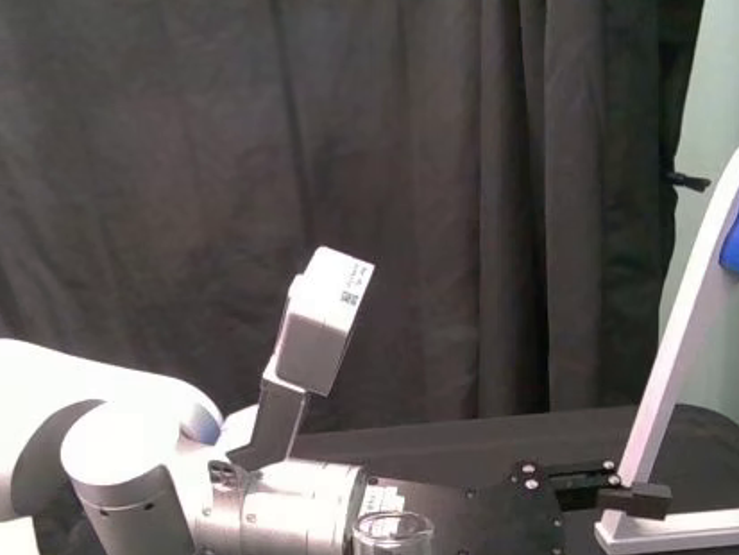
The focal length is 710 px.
Q: Determine whether the spot at pixel (330, 478) or the spot at pixel (373, 380) is closer to the camera.
A: The spot at pixel (330, 478).
Q: Of the spot at pixel (605, 425) and the spot at pixel (254, 278), which sits deeper in the scene?
A: The spot at pixel (254, 278).
Q: Tell me the distance from the camera to the spot at pixel (346, 530). Use metres. Round it.
A: 0.32 m.
Q: Would the spot at pixel (50, 131) be more than 0.76 m from the camera in this shot? (Y/N)
A: Y.
Q: what depth is the spot at pixel (36, 307) at
Use metres. Round it.
A: 1.25 m.
